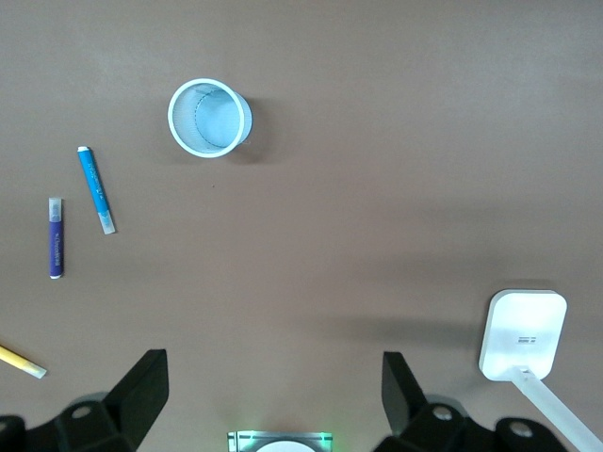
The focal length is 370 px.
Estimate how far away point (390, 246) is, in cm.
57.3
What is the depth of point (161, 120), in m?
0.52
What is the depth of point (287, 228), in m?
0.56
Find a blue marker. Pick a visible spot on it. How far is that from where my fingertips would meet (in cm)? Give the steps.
Where the fingertips would meet: at (279, 360), depth ≈ 16.4 cm
Blue marker: at (87, 160), depth ≈ 52.6 cm
Ahead = object depth - fingertip depth = 52.6 - 16.4 = 36.2 cm
Right of the fingertips ≈ -30.5 cm
Down from the fingertips ≈ -15.7 cm
Total distance = √(ahead² + right² + down²) = √(36.2² + (-30.5)² + (-15.7)²) = 49.9 cm
